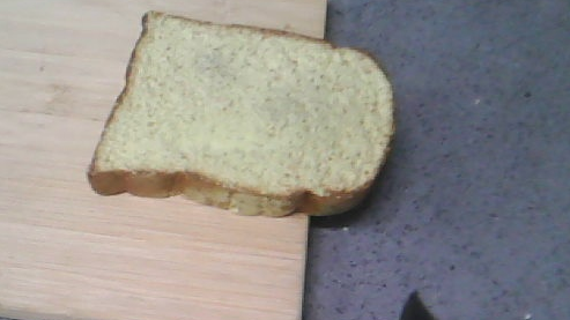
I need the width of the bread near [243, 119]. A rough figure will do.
Somewhere near 14 centimeters.
